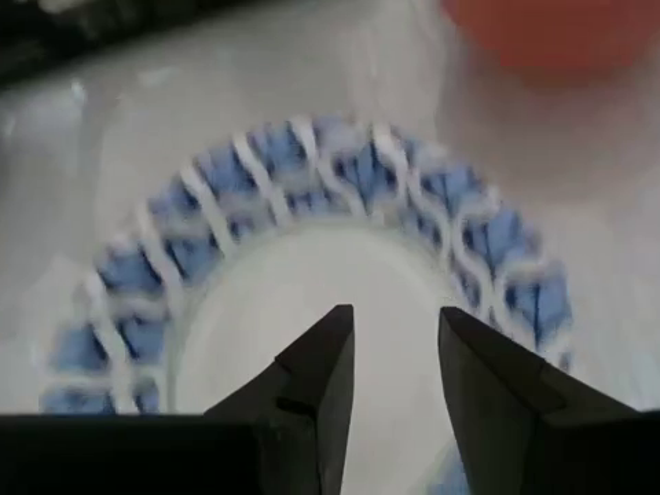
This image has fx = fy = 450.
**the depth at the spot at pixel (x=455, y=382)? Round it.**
Roughly 3 inches

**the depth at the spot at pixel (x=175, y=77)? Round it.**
Roughly 13 inches

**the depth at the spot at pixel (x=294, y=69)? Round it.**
Roughly 12 inches

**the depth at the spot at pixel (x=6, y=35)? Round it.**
Roughly 14 inches

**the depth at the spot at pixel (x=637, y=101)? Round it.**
Roughly 9 inches

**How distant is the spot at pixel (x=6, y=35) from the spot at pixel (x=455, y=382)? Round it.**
Roughly 17 inches

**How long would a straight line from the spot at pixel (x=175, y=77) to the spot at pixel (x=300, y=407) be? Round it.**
Roughly 13 inches

